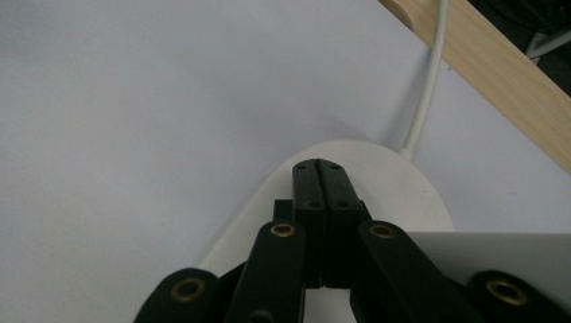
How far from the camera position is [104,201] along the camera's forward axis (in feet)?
0.41

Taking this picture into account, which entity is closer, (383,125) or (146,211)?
(146,211)

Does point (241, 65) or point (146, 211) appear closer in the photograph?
point (146, 211)

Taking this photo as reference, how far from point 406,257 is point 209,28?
146 mm

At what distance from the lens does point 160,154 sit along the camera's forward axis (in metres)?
0.14

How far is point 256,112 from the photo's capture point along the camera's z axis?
0.498 ft

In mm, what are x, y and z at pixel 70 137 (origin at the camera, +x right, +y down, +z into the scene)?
(-93, -10, 126)

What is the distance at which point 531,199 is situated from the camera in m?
0.19

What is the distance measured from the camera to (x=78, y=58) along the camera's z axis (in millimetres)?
134

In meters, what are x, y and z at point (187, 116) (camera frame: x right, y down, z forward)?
(-0.047, -0.022, 0.142)

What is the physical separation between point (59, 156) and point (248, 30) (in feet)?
0.36

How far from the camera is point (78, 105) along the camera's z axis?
5.12 inches

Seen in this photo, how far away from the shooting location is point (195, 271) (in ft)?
0.20

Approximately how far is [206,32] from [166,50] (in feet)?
0.08

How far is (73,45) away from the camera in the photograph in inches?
5.31

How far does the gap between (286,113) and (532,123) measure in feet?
0.71

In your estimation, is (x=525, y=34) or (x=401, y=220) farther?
(x=525, y=34)

